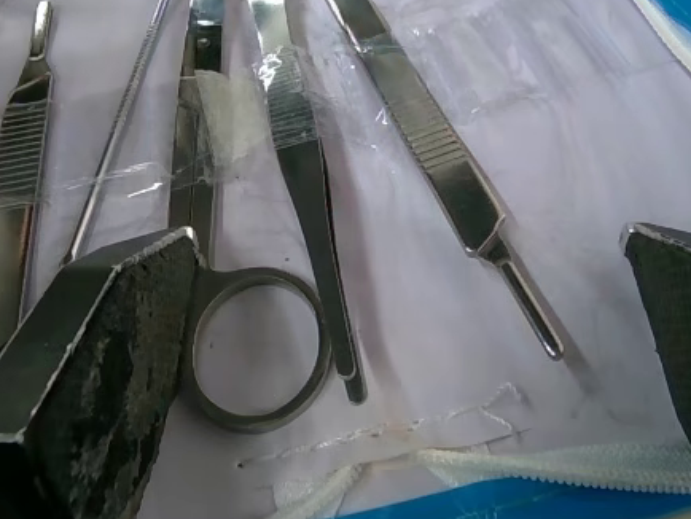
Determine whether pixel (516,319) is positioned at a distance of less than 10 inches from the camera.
yes
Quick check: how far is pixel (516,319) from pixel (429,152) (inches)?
approx. 1.4 inches
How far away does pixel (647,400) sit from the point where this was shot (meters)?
approx. 0.092 meters
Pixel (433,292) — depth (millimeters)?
approx. 105 millimeters
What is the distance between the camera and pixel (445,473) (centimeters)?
approx. 9.0 centimeters
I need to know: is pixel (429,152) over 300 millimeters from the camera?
no
